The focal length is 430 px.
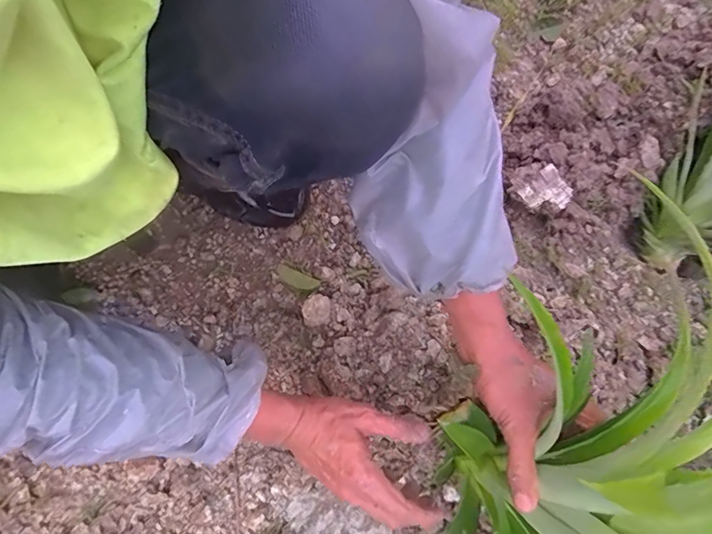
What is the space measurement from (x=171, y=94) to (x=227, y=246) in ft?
1.23

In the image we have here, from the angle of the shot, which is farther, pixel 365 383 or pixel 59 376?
pixel 365 383

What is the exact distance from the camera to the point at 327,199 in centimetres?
60.8

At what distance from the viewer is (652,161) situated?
588 millimetres

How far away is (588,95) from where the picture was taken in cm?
62.2

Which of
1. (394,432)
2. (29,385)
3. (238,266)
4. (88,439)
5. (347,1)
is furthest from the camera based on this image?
(238,266)

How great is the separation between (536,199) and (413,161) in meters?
0.28

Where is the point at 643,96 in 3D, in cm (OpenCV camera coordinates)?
(40.1, -23.9, 61.9)

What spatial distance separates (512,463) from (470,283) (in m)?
0.14

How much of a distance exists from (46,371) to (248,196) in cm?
33.6

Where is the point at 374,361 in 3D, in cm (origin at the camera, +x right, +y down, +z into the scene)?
(2.0, 11.0, 50.7)

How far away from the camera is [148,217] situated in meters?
0.31

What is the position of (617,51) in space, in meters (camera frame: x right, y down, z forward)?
(0.396, -0.328, 0.671)

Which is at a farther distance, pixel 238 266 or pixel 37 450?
pixel 238 266

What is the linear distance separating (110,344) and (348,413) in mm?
214

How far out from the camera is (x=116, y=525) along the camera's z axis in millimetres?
481

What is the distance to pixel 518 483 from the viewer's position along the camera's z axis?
0.34 metres

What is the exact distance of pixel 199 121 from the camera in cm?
22.8

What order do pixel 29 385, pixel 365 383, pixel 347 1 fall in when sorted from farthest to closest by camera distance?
pixel 365 383 → pixel 29 385 → pixel 347 1

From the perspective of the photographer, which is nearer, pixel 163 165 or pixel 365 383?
pixel 163 165

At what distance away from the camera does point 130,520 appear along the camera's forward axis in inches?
19.10

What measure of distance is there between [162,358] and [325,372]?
208mm

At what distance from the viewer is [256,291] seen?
0.57 meters
